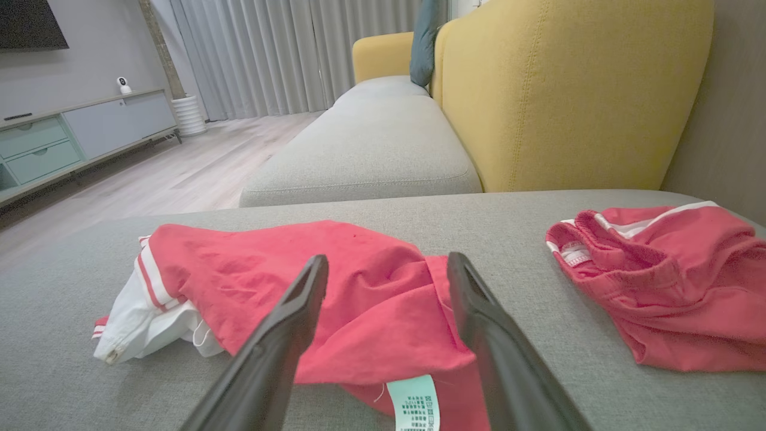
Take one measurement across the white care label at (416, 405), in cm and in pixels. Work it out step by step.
Physical size ≈ 2.4 cm
Opposite edges: (395, 410), (437, 401)
Size in pixels = √((437 − 395)² + (410 − 401)²) = 43 px
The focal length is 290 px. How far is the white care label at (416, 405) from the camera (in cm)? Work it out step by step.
Distance from the camera = focal length × physical size ÷ size in pixels = 290 × 2.4 ÷ 43 = 16.2 cm
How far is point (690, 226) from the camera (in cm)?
24.7
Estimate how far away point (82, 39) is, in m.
2.16
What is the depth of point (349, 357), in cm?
16.3
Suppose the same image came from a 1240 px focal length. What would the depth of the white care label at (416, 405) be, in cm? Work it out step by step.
Distance from the camera = focal length × physical size ÷ size in pixels = 1240 × 2.4 ÷ 43 = 69.2 cm
